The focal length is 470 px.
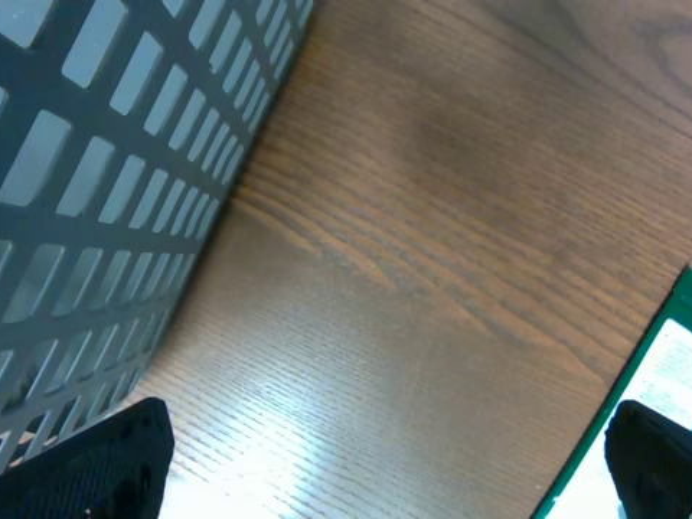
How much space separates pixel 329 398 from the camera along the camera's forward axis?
0.333m

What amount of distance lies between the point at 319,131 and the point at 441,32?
11.8 cm

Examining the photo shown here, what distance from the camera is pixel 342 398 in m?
0.332

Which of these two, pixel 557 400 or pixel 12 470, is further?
pixel 557 400

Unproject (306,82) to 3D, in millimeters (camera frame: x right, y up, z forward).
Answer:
(-28, 130, 348)

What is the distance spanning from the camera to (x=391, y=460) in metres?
0.327

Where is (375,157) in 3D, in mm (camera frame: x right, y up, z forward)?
(22, 74, 340)

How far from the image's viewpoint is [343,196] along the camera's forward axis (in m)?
0.340

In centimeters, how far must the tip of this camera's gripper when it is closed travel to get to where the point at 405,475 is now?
26.1

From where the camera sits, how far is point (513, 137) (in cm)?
33.3

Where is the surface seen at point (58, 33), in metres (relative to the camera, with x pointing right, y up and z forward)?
(-0.070, 0.055, 0.119)

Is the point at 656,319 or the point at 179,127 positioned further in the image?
the point at 656,319

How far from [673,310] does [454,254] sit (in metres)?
0.160

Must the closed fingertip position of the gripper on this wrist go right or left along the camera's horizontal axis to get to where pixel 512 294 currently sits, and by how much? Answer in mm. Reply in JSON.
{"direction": "right", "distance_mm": 112}

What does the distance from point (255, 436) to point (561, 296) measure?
23.9 cm

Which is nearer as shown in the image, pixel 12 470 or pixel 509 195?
pixel 12 470

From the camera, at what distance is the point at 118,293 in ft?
0.711

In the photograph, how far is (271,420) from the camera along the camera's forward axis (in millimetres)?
335

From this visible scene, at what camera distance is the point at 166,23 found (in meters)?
0.158

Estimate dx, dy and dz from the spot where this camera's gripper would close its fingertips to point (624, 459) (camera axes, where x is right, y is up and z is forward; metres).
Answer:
(0.046, -0.005, -0.010)

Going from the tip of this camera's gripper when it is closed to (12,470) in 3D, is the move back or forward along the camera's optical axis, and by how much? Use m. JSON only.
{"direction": "back", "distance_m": 0.026}

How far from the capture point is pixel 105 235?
18.2 cm

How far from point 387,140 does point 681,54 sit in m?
0.229

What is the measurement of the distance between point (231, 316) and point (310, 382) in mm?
74

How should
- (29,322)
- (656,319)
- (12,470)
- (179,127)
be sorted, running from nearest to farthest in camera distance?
(12,470), (29,322), (179,127), (656,319)

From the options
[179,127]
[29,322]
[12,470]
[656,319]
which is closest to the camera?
[12,470]

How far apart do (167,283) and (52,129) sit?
0.505 feet
